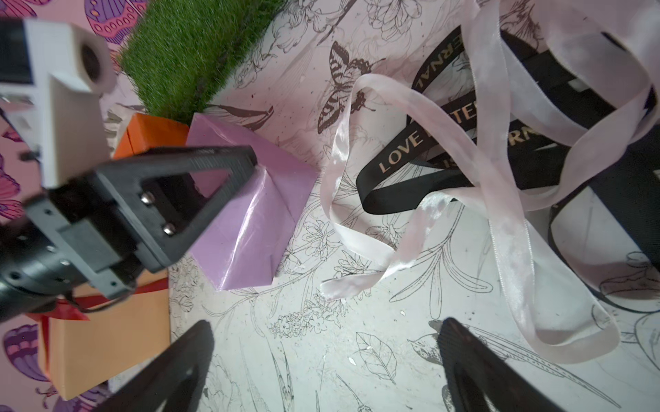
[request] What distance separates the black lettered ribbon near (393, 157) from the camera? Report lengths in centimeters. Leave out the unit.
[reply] 19.0
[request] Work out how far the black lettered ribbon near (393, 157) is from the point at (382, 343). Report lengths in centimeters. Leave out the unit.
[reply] 16.3
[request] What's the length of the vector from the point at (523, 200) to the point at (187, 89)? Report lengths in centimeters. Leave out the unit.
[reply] 41.6
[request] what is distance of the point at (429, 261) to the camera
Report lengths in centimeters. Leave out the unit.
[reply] 20.1
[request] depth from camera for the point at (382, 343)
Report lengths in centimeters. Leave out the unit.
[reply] 22.1
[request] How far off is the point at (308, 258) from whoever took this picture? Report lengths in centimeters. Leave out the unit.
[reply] 26.7
